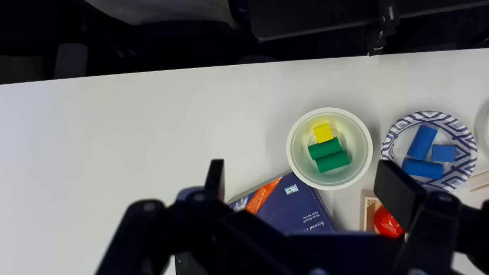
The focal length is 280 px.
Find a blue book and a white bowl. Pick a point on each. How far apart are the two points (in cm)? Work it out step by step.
Blue book: at (292, 210), depth ≈ 55.8 cm
White bowl: at (348, 129), depth ≈ 54.6 cm
Difference in the image plane ≈ 19.4 cm
Depth difference = 55.8 - 54.6 = 1.2 cm
Straight-line distance = √(difference in the image plane² + depth difference²) = √(19.4² + 1.2²) = 19.4 cm
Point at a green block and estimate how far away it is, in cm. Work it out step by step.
Location: (335, 160)
Edges: (317, 166), (347, 156)
Apparent size = √((347 - 317)² + (166 - 156)²) = 32 px
Physical size ≈ 6.0 cm
Distance = focal length × physical size / apparent size = 280 × 6.0 / 32 = 52.5 cm
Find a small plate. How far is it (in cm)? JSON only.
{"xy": [454, 135], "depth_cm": 50.6}
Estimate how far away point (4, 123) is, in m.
0.82
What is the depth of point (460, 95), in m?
0.52
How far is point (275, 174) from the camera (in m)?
0.61
